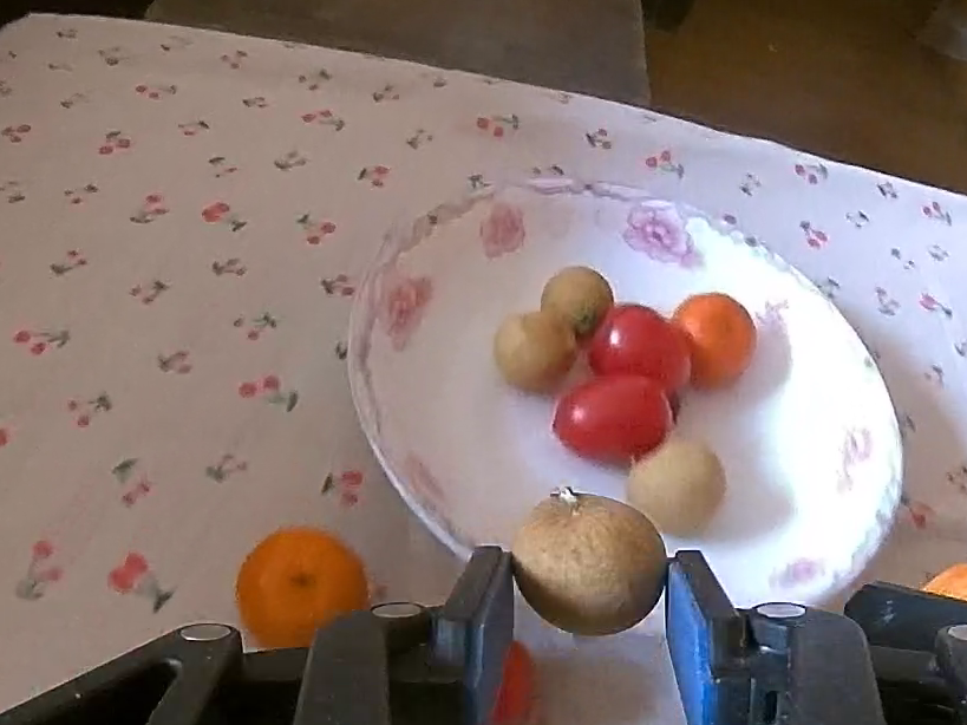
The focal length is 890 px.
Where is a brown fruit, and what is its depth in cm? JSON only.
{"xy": [587, 559], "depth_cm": 14.6}
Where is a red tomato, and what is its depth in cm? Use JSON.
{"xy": [613, 419], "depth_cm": 26.9}
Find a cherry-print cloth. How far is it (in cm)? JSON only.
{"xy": [4, 430], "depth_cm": 22.4}
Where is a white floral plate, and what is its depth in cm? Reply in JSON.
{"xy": [804, 436], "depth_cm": 31.0}
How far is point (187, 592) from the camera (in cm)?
21.8
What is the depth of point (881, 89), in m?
1.17
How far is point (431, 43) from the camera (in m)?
0.44
